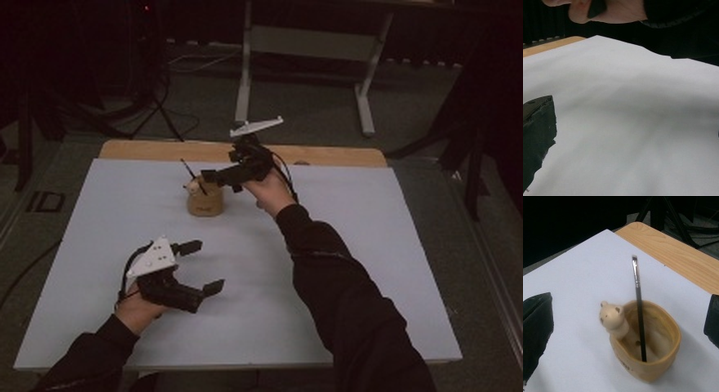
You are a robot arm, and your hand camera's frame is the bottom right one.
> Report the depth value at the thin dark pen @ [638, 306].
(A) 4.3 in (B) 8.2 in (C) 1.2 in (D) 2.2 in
(B)
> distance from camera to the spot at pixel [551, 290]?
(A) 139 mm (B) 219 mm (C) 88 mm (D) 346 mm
(D)
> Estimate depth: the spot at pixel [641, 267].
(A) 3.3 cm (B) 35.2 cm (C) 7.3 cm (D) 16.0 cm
(B)
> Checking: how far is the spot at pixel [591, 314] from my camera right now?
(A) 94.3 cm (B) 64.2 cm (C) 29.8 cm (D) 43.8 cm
(C)
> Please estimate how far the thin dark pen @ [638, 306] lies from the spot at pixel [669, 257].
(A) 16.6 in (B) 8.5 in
(B)
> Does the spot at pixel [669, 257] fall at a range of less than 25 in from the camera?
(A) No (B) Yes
(B)
